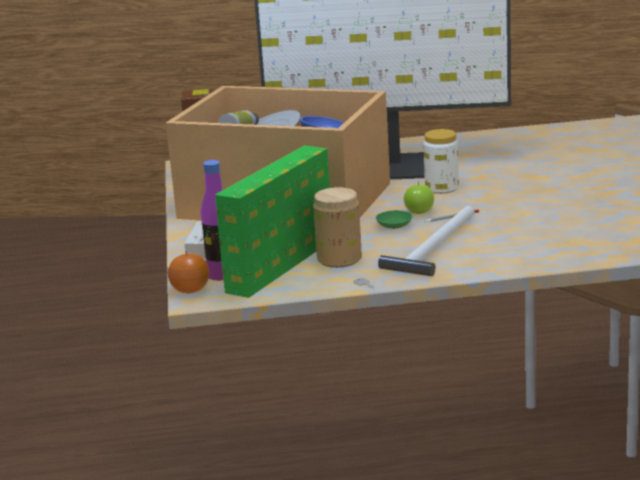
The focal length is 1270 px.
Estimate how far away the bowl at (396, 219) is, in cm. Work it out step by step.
True span ≈ 7.4 cm
Edges: (376, 219), (411, 219)
Span in pixels = 411 - 376 = 35 px
Distance from the camera = focal length · true span / span in pixels = 1270 · 7.4 / 35 = 268.5 cm
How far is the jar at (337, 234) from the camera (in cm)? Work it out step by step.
True span ≈ 15.6 cm
Edges: (334, 188), (340, 267)
Span in pixels = √((340 - 334)² + (267 - 188)²) = 79 px
Distance from the camera = focal length · true span / span in pixels = 1270 · 15.6 / 79 = 250.8 cm
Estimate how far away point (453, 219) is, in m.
2.623
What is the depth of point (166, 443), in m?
3.754
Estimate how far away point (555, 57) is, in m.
5.102
